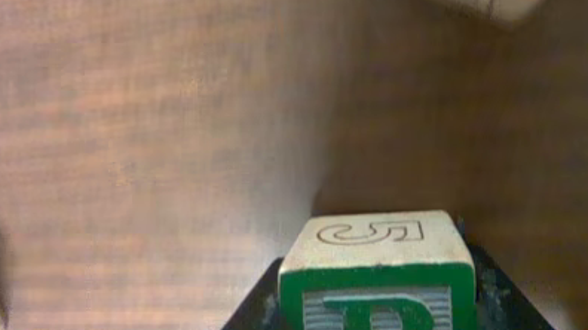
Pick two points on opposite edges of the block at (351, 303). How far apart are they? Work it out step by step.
Physical size ~ 2.9 cm
Opposite edges: (281, 306), (474, 298)
Size in the image = sqrt((474 - 281)**2 + (306 - 298)**2) = 193 px
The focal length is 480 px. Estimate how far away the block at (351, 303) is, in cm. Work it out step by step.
Depth = focal length * physical size / size in the image = 480 * 2.9 / 193 = 7.2 cm
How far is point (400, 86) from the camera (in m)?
0.102
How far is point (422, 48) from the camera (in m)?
0.100
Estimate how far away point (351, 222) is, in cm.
9.7
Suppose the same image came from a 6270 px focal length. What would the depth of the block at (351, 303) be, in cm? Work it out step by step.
Depth = focal length * physical size / size in the image = 6270 * 2.9 / 193 = 94.2 cm
